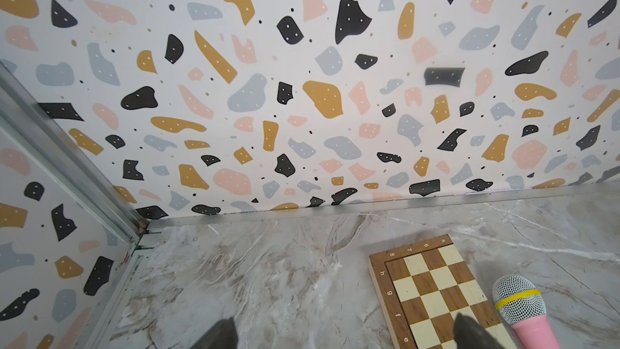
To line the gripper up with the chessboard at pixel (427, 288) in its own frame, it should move 10.1 centimeters to the right and 16.9 centimeters down.
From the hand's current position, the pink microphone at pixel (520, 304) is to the right.
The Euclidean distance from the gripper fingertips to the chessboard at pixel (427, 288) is 26.1 centimeters.
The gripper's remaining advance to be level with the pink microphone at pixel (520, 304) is 14.0 centimeters.
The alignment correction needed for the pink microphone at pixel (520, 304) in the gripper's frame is 19.5 centimeters to the right and 15.8 centimeters down.
